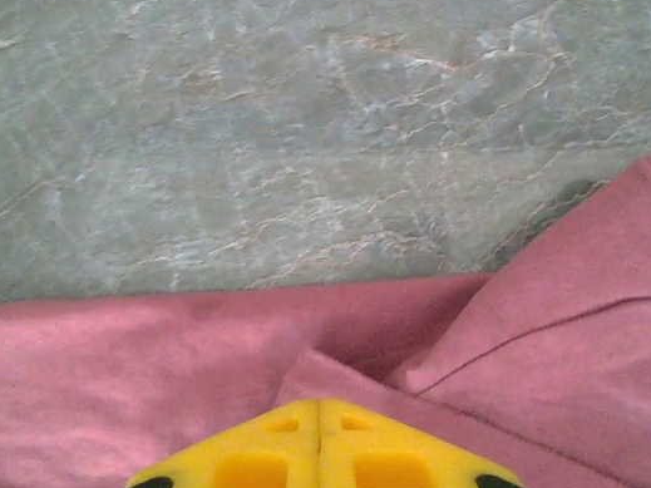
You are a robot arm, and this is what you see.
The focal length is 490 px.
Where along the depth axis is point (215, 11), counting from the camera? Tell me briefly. I'd estimate 18.9 centimetres.
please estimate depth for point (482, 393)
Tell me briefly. Estimated at 15.0 centimetres.
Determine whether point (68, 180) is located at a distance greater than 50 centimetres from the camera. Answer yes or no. No.
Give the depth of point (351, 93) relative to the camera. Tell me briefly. The camera is 18.0 centimetres from point (351, 93).
